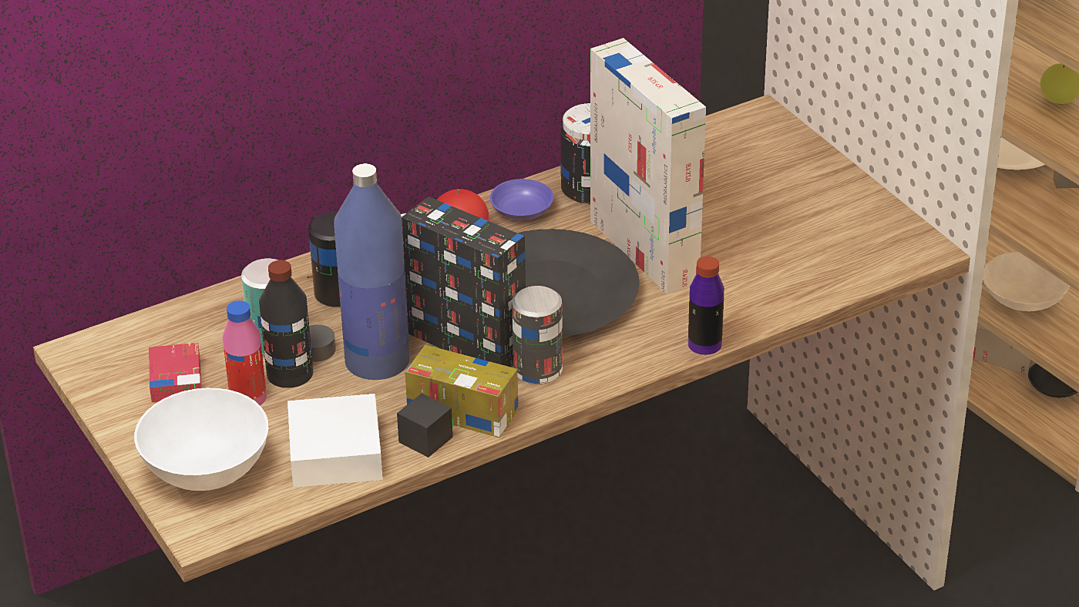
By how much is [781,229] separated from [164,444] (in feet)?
3.170

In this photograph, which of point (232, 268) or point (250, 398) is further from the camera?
point (232, 268)

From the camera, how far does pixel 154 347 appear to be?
126.96 inches

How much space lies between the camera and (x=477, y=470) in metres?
4.045

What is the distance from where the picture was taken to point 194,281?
3.644m

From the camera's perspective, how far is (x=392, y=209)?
3.084 metres

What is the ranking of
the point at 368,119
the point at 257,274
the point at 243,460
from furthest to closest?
1. the point at 368,119
2. the point at 257,274
3. the point at 243,460

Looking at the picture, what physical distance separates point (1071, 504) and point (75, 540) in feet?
5.342

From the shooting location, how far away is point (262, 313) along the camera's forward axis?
10.287 feet

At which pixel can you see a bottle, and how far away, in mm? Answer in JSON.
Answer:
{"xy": [285, 329], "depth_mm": 3135}

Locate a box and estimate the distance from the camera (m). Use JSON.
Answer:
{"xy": [647, 163], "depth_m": 3.273}

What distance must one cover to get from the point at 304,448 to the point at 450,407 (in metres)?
0.198

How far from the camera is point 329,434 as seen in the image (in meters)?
3.049

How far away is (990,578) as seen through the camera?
382.5cm

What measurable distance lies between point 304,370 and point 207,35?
54.8 cm

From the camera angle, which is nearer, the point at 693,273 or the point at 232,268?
the point at 693,273

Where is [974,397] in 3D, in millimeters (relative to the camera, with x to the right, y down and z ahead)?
(757, 163, 4156)

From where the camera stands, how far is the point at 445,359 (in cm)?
312.6

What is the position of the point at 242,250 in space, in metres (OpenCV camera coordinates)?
(-0.455, -0.081, 3.660)
